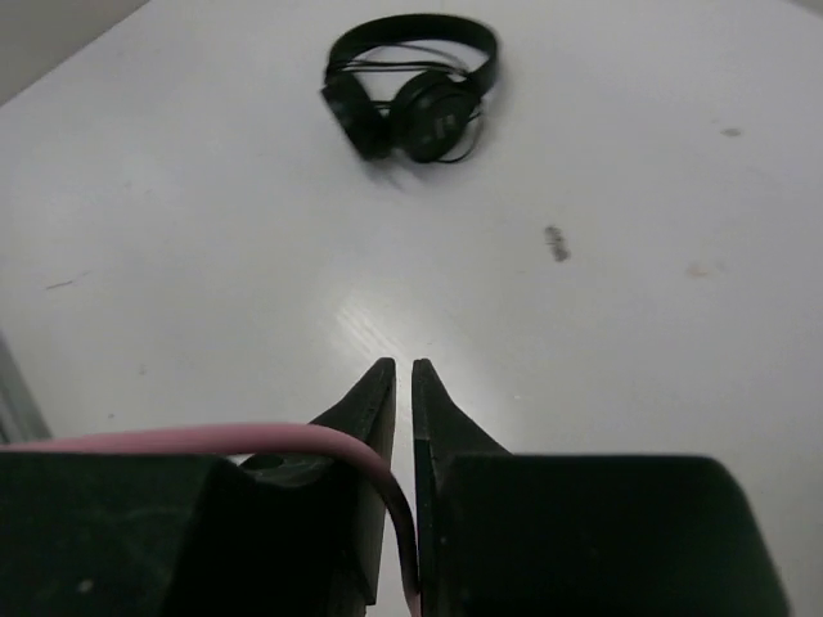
**From the camera's view, is the earcup at pixel x=364, y=125 to the right of my hand? Return a boolean.**
False

**From the camera's perspective, does the headphones at pixel x=432, y=109 sit right or left of the hand?**
Right.

